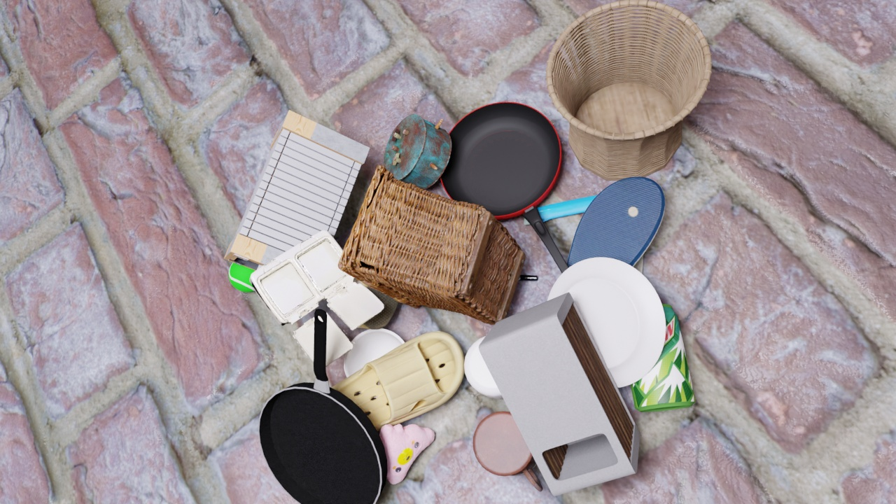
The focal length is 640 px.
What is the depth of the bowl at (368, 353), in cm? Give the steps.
Edges: (344, 373), (400, 336)
Actual size: about 10.9 cm
Apparent size = sqrt((400 - 344)^2 + (373 - 336)^2) = 67 px
Distance = focal length * actual size / apparent size = 640 * 10.9 / 67 = 104.1 cm
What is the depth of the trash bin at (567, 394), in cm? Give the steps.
Edges: (520, 312), (606, 481)
Actual size: about 26.0 cm
Apparent size = sqrt((606 - 520)^2 + (481 - 312)^2) = 190 px
Distance = focal length * actual size / apparent size = 640 * 26.0 / 190 = 87.6 cm
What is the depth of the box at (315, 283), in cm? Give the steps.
Edges: (281, 254), (351, 347)
Actual size: about 17.7 cm
Apparent size = sqrt((351 - 281)^2 + (347 - 254)^2) = 116 px
Distance = focal length * actual size / apparent size = 640 * 17.7 / 116 = 97.7 cm
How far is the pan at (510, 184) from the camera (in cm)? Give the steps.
Edges: (472, 111), (562, 270)
Actual size: about 30.3 cm
Apparent size = sqrt((562 - 472)^2 + (270 - 111)^2) = 183 px
Distance = focal length * actual size / apparent size = 640 * 30.3 / 183 = 106.0 cm
